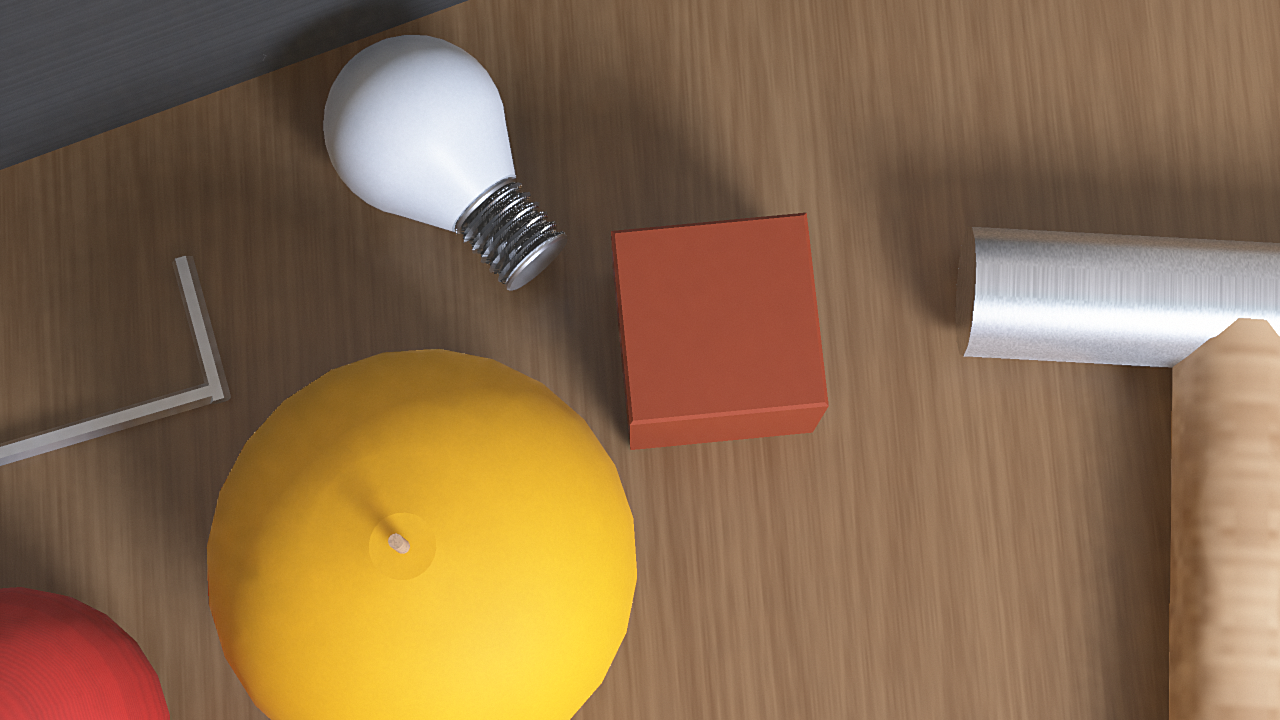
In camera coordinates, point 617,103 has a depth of 44.5 cm.
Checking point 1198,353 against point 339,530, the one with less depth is point 339,530.
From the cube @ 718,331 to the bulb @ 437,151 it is 6.6 cm.
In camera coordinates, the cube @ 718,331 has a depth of 39.8 cm.
